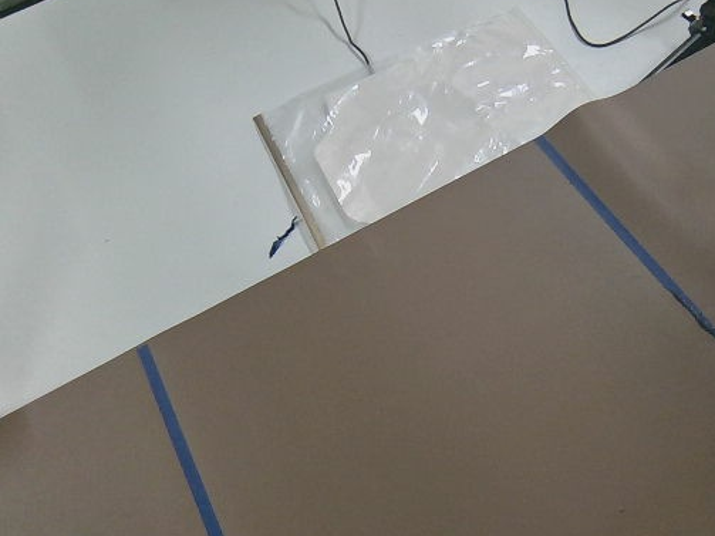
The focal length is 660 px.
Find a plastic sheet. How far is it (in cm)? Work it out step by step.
Position in the image: (371, 144)
Endpoints: (294, 180), (551, 48)
Size in the image = sqrt((551 - 294)^2 + (180 - 48)^2) = 289 px
Real size: about 36.3 cm
Distance = focal length * real size / size in the image = 660 * 36.3 / 289 = 82.9 cm
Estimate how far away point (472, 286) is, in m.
0.563
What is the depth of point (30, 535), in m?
0.495
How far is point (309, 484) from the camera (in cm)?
49.7
